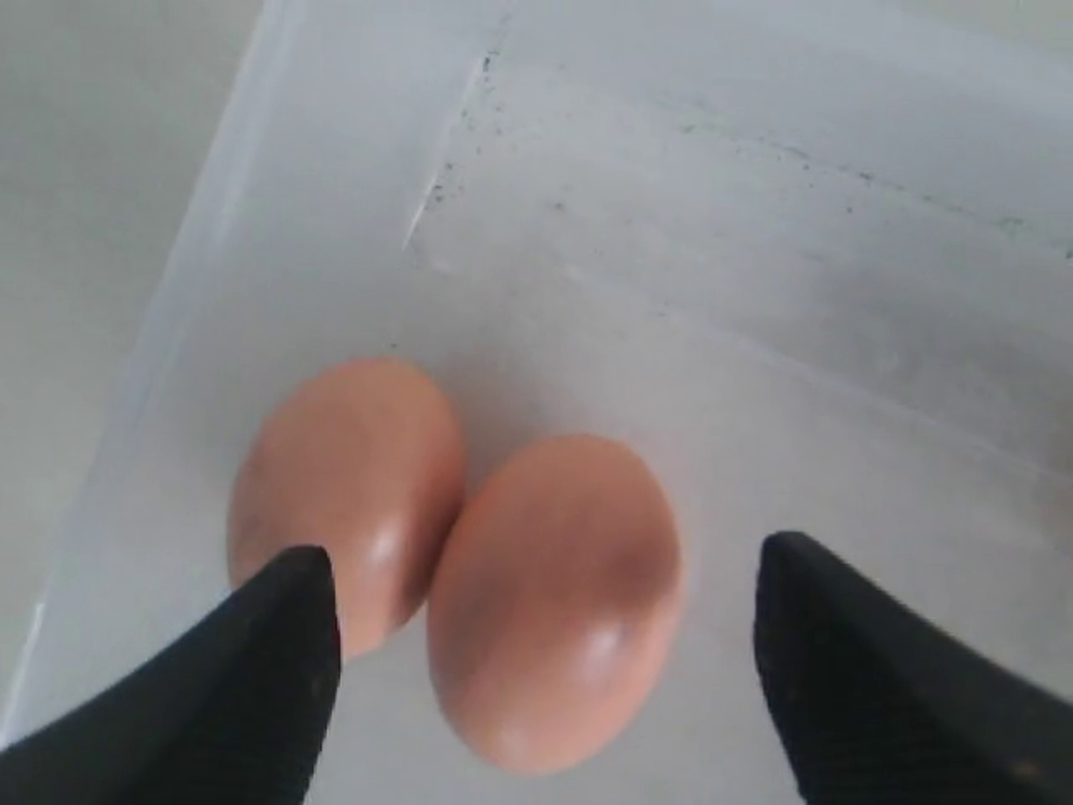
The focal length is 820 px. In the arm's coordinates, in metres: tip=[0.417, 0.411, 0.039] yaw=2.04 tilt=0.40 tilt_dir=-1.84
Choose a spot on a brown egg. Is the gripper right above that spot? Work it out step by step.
Brown egg: pixel (557, 587)
Going straight down, the gripper lands at: (557, 586)
Error right in the picture ≈ 0.000 m
Error up in the picture ≈ 0.000 m
Picture right, in the arm's axes = (cos(yaw), sin(yaw)) = (cos(2.04), sin(2.04)) = (-0.452, 0.892)
Picture up, in the arm's axes = (-sin(yaw), cos(yaw)) = (-0.892, -0.452)
Move = error right · picture right + error up · picture up = 0.000 · (-0.452, 0.892) + 0.000 · (-0.892, -0.452) = (0.000, 0.000) m
New position = tip + move = (0.417, 0.411) + (0.000, 0.000) = (0.417, 0.411) m
Length of the move = √(0.000² + 0.000²) = 0.000 m
Lined up (within 0.02 m)? 0.000 < 0.02, so yes
